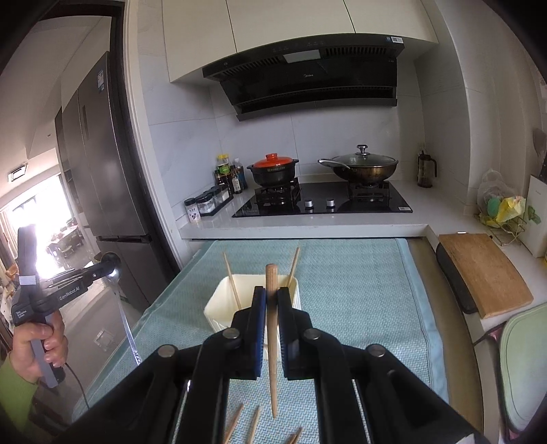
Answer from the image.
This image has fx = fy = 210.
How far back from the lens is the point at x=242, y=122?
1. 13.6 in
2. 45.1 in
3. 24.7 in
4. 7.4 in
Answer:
2.
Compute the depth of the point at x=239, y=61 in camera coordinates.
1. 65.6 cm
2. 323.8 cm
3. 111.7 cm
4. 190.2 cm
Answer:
1.
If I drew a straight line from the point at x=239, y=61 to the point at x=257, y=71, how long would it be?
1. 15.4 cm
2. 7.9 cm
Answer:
1.
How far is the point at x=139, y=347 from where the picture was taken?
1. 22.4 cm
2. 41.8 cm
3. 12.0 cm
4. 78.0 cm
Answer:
2.
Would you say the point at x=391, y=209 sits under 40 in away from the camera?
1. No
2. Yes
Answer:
2.
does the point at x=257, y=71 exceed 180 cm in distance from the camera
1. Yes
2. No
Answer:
2.
